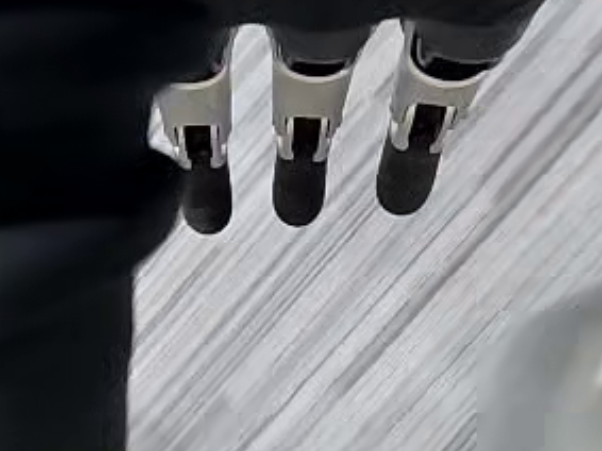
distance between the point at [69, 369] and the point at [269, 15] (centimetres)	4.9
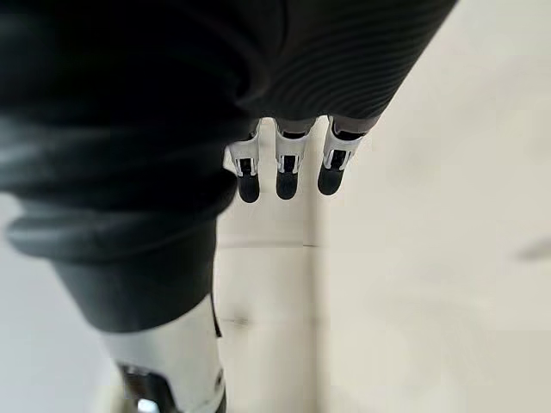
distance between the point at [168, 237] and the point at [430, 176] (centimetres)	37.6
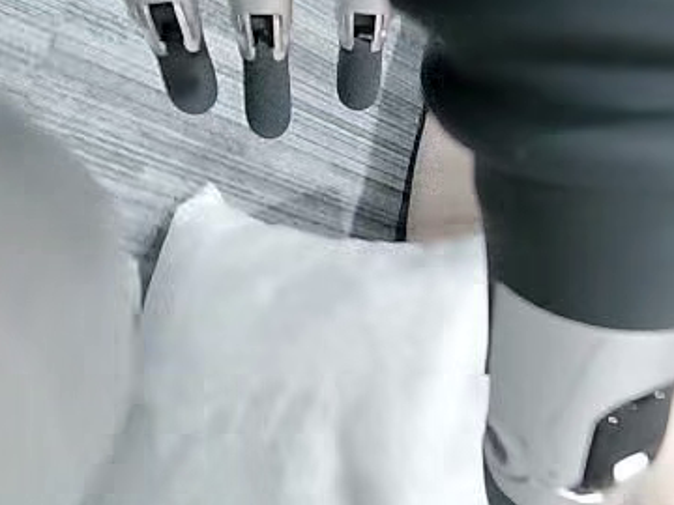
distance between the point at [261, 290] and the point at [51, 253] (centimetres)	25.3
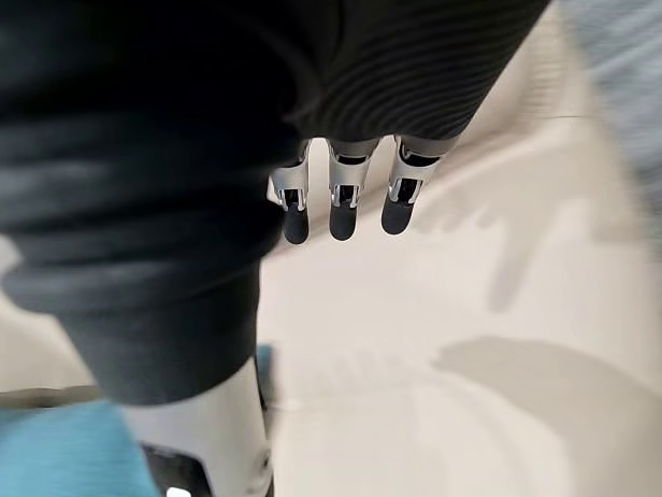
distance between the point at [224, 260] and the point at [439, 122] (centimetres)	6.5
